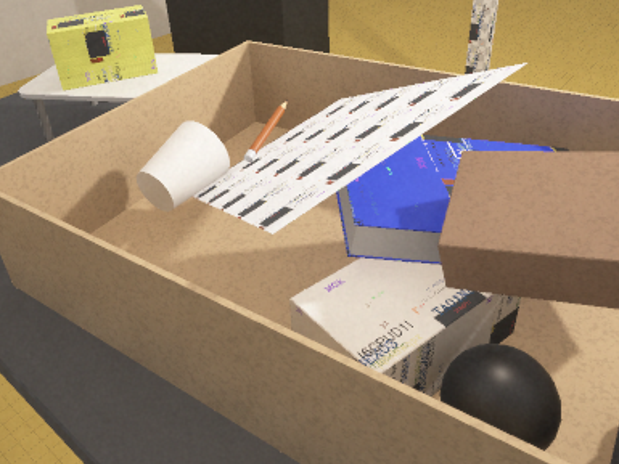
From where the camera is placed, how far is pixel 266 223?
0.36m

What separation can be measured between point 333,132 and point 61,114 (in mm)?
545

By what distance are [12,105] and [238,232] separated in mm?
557

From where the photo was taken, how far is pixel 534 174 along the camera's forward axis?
400 millimetres

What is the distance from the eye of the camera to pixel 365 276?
43.1 cm

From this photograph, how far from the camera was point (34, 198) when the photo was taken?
20.50 inches

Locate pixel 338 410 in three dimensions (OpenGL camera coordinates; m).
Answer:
(0.015, -0.100, -0.332)

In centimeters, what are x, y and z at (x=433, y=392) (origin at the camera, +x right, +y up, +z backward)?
(8.7, -11.4, -42.7)

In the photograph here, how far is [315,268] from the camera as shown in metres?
0.54

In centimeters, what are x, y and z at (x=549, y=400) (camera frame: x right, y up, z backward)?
(13.9, -9.8, -35.6)

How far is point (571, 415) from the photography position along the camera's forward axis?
417mm

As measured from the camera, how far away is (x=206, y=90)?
0.68 metres

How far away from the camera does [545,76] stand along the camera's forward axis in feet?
8.16

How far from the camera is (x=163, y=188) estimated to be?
1.751ft

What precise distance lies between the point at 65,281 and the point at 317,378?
0.817 feet
